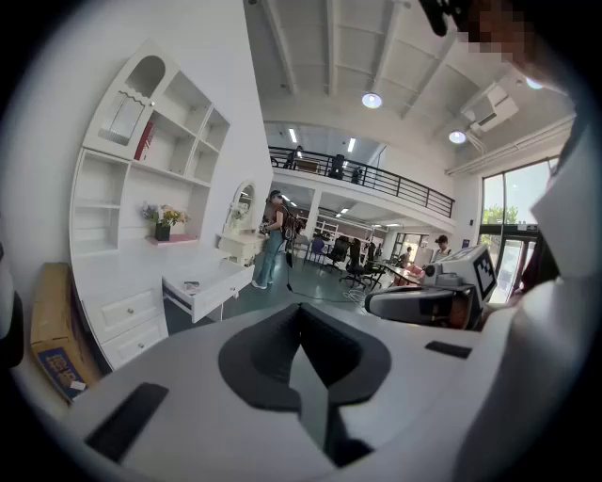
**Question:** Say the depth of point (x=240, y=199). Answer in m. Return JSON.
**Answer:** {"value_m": 2.104}

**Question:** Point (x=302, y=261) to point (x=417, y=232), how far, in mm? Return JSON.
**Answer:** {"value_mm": 5678}

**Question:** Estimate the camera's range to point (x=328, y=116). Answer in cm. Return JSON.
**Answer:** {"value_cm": 406.1}

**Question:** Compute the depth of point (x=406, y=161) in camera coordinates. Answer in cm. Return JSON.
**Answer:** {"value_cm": 419.5}

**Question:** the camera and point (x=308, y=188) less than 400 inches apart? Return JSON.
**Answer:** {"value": true}

